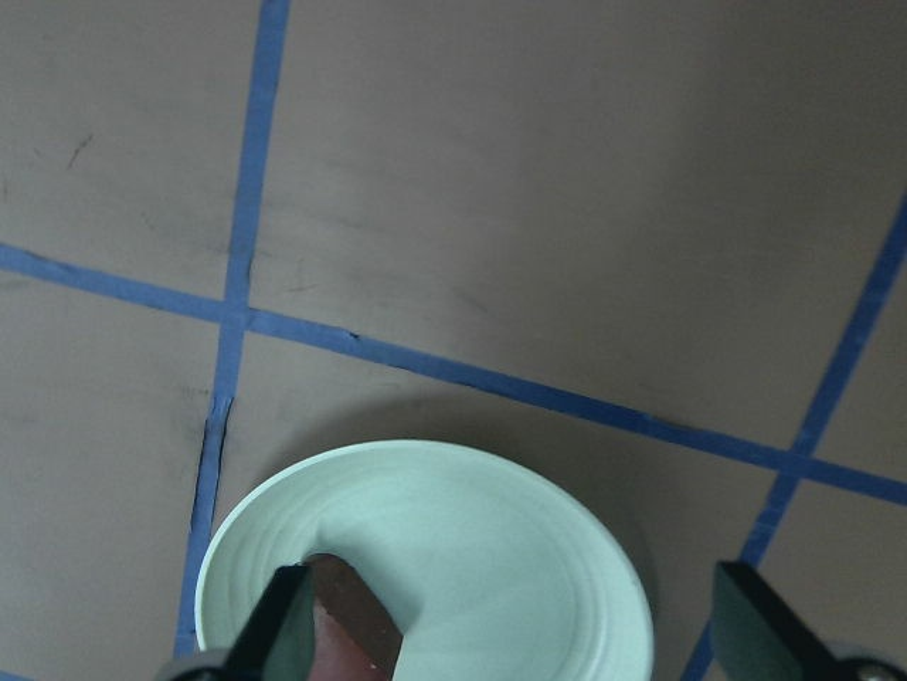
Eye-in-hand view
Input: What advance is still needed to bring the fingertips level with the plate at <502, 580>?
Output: Looks like 133mm.
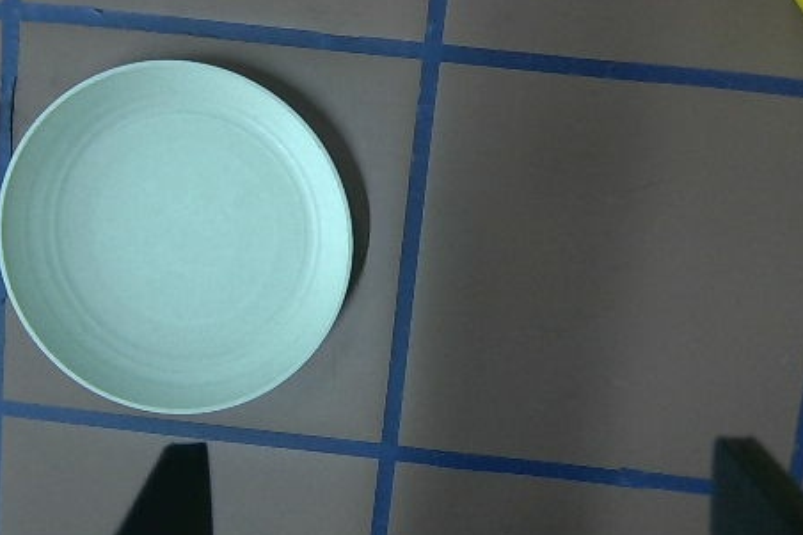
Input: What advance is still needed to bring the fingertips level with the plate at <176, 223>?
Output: Looks like 322mm.
